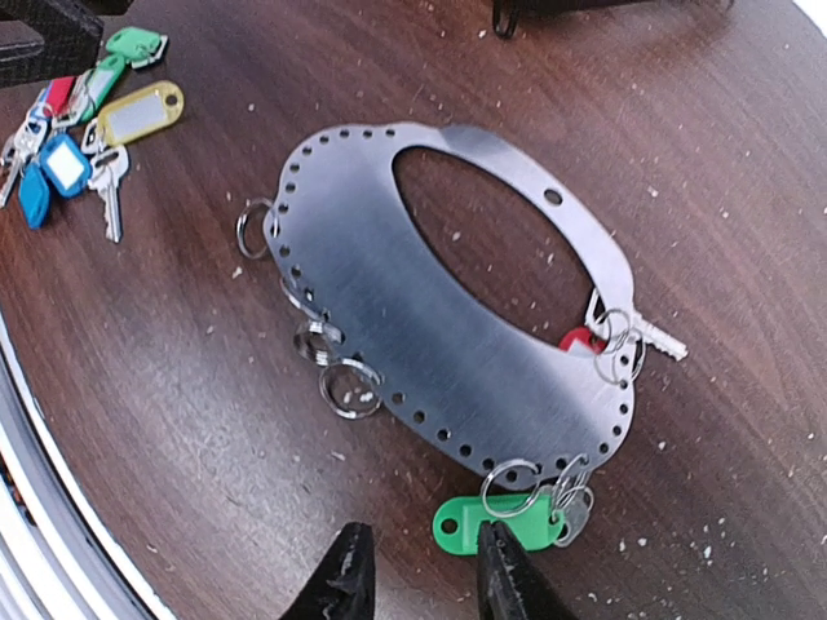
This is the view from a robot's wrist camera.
If the robot grabbed at the view's centre and missed the red-tagged key at pixel (578, 339), which way should the next attempt move, right or left? Right
If a tool must reach the silver key at pixel (110, 164) from the side not facing the red-tagged key at pixel (578, 339), is that left or right, from the camera's view? Left
If you crop this photo from the top edge downward, is the silver key at pixel (110, 164) the last of the two to be cut away, compared with the red-tagged key at pixel (578, 339)? No
If x were measured leftward from the right edge, which of the yellow-tagged key at pixel (147, 110) and the image centre would have the higher x, the centre or the object? The object
